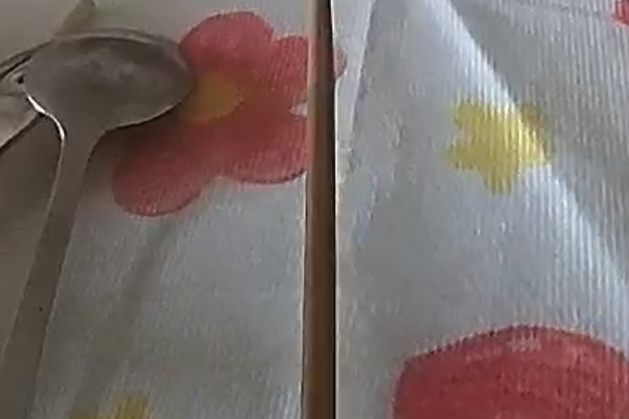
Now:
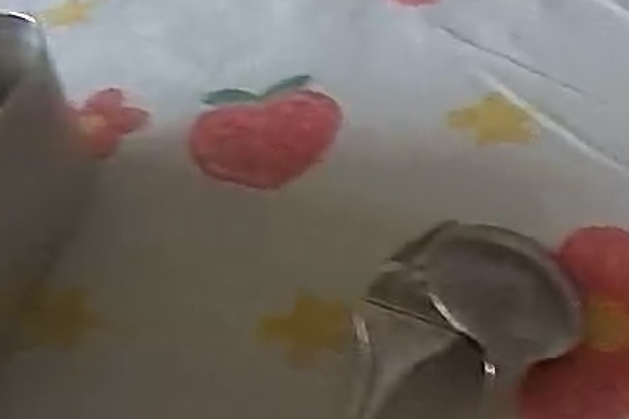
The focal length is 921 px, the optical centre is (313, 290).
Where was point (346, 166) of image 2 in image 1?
[9, 5]
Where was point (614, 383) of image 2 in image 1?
[209, 148]
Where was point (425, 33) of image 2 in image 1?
out of view
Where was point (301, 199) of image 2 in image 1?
out of view
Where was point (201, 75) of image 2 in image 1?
out of view
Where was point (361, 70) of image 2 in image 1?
out of view
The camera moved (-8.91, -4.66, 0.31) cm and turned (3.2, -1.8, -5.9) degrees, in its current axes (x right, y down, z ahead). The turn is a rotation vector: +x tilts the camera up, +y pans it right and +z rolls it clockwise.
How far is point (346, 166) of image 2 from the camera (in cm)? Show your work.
Match in image 1: (9, 5)
Lens distortion: too large to triangulate
Depth by eye ≈ 27.5 cm
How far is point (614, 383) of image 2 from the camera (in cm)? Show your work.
Match in image 1: (209, 148)
Lens distortion: too large to triangulate
Depth by eye ≈ 21.6 cm
